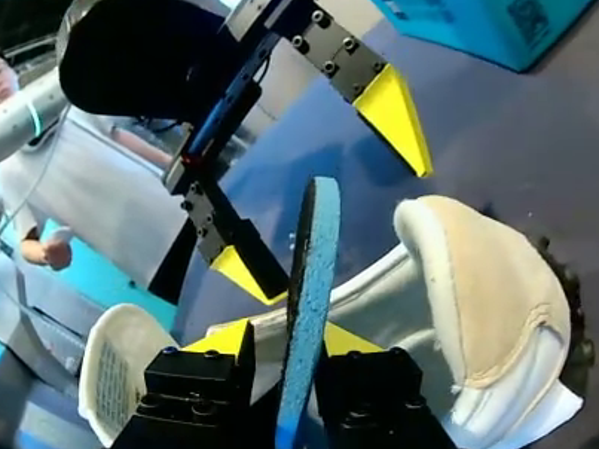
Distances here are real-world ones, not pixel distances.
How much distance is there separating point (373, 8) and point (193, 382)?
2.050 m

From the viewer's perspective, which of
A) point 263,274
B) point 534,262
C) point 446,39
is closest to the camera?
point 534,262

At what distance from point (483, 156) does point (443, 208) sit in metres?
0.183

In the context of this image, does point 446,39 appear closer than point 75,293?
Yes

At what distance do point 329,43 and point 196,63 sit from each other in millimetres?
71

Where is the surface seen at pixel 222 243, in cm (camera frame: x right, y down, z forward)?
(-3.8, 0.9, 15.0)

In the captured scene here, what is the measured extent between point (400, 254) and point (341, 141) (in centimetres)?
34.2

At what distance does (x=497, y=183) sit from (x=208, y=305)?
0.418 m

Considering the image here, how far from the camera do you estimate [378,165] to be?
0.323 m

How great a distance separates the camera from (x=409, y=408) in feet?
0.211

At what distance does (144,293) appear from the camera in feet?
7.791

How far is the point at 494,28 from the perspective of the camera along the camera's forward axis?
0.636 feet

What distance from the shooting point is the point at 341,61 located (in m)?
0.103

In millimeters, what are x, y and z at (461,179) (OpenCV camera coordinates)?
(127, -34, 220)

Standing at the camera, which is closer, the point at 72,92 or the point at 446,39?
the point at 72,92

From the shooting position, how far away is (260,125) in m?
2.035

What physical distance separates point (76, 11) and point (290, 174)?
0.433 m

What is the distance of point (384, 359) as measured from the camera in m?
0.081

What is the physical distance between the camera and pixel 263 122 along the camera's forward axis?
2028 mm

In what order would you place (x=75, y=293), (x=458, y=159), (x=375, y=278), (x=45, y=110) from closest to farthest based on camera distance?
(x=375, y=278) → (x=458, y=159) → (x=45, y=110) → (x=75, y=293)

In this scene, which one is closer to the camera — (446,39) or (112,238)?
(446,39)

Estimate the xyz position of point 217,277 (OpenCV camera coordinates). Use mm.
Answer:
(-133, 87, 495)

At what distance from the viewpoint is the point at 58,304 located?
68.81 inches
